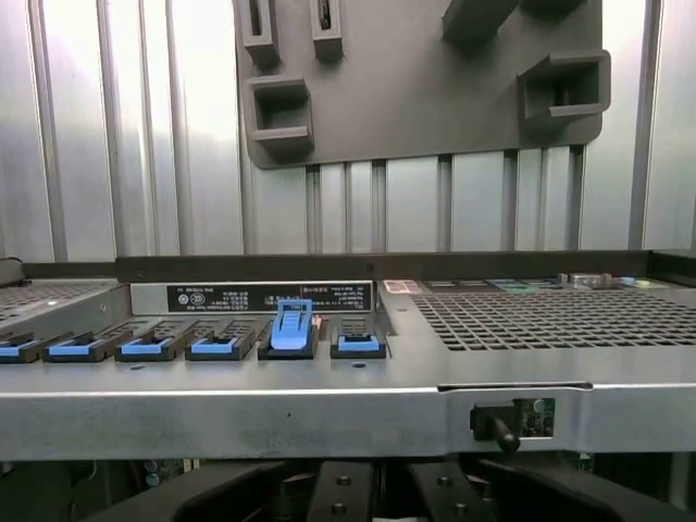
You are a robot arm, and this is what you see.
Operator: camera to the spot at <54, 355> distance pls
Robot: Approx. 12.0 cm
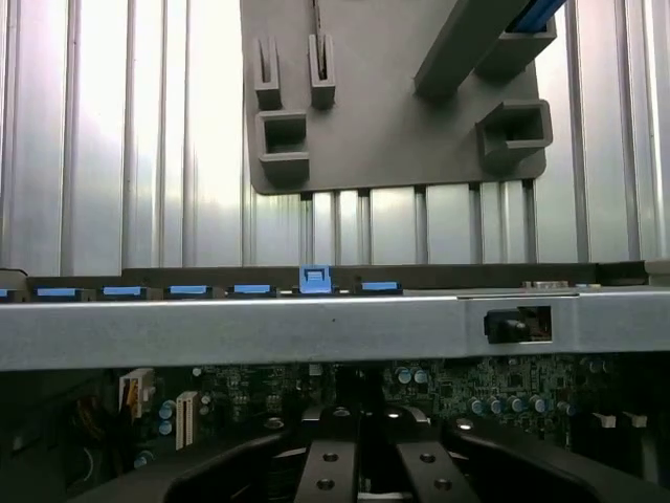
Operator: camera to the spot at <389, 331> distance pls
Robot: Approx. 11.3 cm
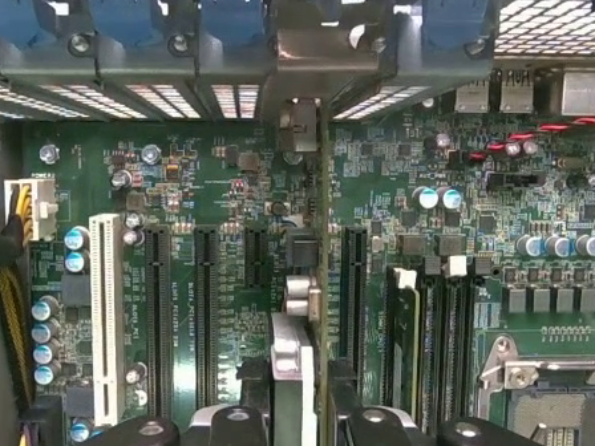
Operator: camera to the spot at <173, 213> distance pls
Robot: Approx. 21.7 cm
